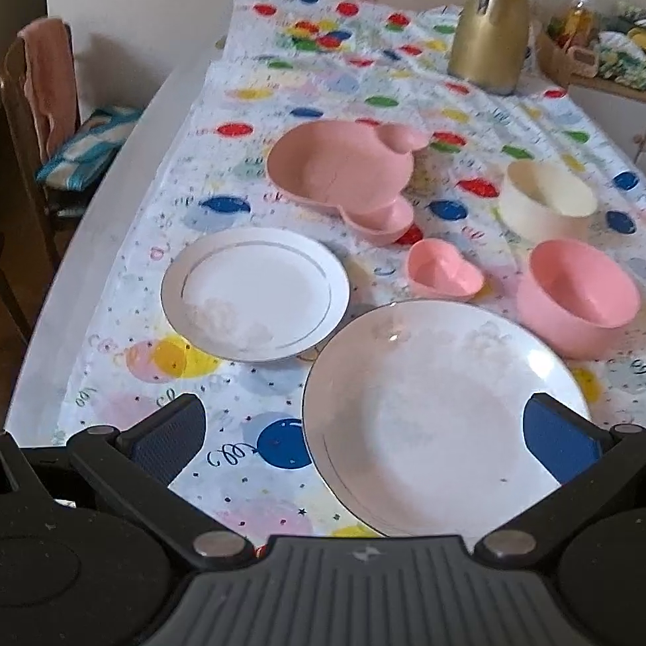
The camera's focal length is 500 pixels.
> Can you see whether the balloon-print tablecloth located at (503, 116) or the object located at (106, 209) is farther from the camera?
The balloon-print tablecloth
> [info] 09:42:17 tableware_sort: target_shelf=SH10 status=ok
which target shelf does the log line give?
the target shelf is SH10.
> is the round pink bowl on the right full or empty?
it looks empty.
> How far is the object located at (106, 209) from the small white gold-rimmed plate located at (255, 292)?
8.3 inches
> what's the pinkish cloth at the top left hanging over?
the back of a chair
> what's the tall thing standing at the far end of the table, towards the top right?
it's a gold-coloured metallic container that looks like a jug or flask.
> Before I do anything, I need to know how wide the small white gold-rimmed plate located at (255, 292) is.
6.2 inches
